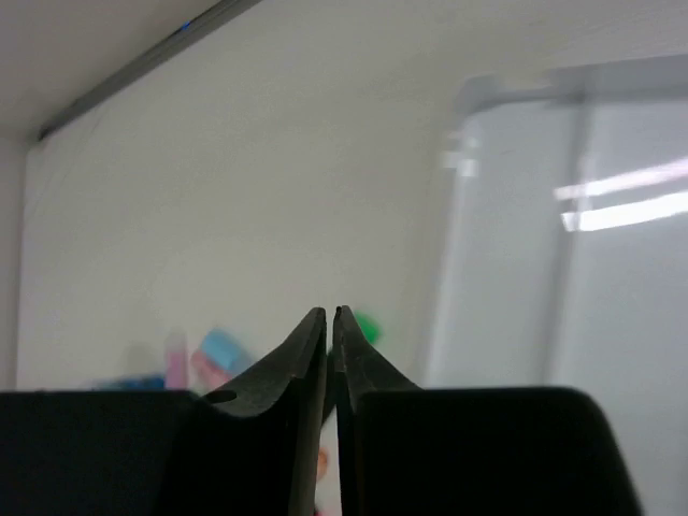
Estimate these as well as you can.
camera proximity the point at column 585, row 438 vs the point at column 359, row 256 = point at column 585, row 438
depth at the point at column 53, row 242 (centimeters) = 59.2
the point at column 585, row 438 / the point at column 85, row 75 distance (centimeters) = 68.4
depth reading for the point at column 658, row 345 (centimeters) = 22.4
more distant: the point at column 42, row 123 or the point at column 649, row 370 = point at column 42, row 123
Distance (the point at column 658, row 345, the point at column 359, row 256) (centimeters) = 19.6
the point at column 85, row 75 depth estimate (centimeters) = 55.2
